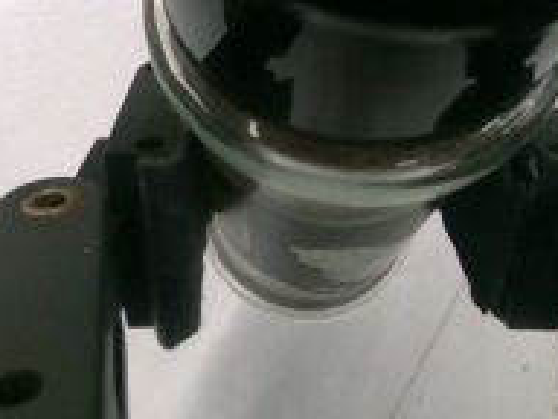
Prompt: what is distance of the spot at pixel x=199, y=379 to the camera
Options: 17 centimeters | 9 centimeters
Response: 17 centimeters

Prompt: what is distance of the spot at pixel x=24, y=36 to the camera
Options: 20 centimeters | 40 centimeters
Response: 20 centimeters

Prompt: what is distance of the spot at pixel x=111, y=109 to the camera
Options: 63 centimeters | 113 centimeters | 20 centimeters | 35 centimeters
Response: 20 centimeters

Prompt: what is distance of the spot at pixel x=108, y=27 to the camera
Options: 15 centimeters | 21 centimeters | 30 centimeters
Response: 21 centimeters

Prompt: what is distance of the spot at pixel x=527, y=414 to the camera
Options: 31 centimeters | 17 centimeters
Response: 17 centimeters

Prompt: what is distance of the spot at pixel x=260, y=382 to the camera
Options: 11 centimeters | 17 centimeters
Response: 17 centimeters

Prompt: What's the camera's distance to the spot at pixel x=170, y=373?
Options: 17 centimeters | 37 centimeters
Response: 17 centimeters

Prompt: Distance, the spot at pixel x=199, y=379 to the spot at pixel x=527, y=414?
Options: 9 centimeters | 2 centimeters | 4 centimeters
Response: 9 centimeters

